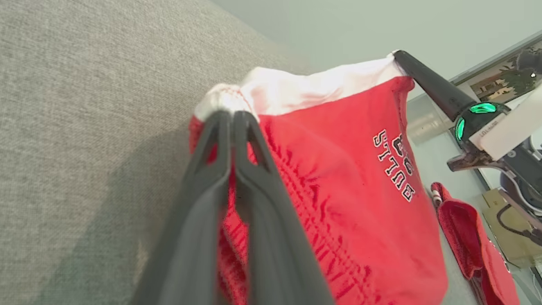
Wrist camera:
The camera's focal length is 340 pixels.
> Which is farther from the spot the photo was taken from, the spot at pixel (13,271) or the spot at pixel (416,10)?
the spot at pixel (416,10)
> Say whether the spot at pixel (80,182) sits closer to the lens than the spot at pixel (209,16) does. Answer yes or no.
yes
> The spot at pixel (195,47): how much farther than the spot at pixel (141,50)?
4.5 centimetres
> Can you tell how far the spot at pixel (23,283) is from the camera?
9.1 centimetres
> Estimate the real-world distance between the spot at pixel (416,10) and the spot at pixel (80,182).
87.5 centimetres
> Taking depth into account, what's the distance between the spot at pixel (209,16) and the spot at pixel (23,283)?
22.2 centimetres
